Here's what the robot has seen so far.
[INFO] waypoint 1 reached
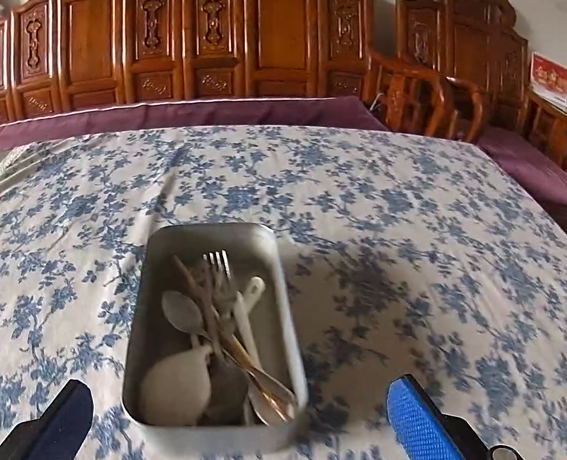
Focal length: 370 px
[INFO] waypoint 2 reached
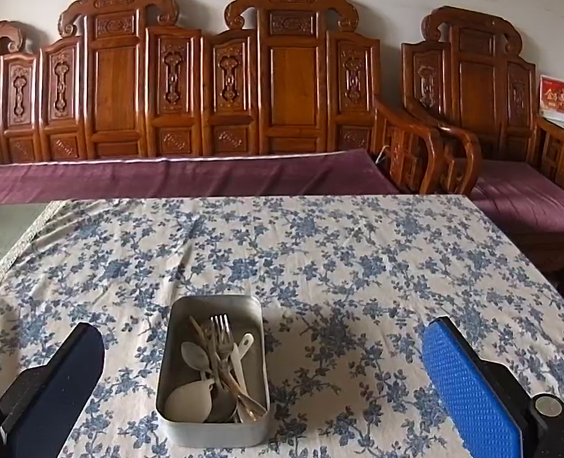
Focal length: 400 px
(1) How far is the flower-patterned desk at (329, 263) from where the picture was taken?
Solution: approx. 71.6 centimeters
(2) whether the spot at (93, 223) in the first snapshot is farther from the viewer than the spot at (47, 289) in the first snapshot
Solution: yes
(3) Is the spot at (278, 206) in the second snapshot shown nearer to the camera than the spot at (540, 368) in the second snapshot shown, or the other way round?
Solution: the spot at (540, 368) in the second snapshot shown
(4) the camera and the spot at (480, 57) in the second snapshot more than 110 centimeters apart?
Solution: yes
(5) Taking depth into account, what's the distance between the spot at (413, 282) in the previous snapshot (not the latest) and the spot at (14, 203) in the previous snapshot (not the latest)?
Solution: approx. 58.5 centimeters
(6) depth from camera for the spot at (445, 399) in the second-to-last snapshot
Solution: approx. 27.9 centimeters
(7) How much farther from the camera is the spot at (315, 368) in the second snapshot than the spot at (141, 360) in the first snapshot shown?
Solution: 24.8 centimeters
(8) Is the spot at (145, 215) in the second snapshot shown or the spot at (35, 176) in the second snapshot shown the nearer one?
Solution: the spot at (145, 215) in the second snapshot shown
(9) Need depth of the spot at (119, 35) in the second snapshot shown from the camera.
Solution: approx. 135.5 centimeters
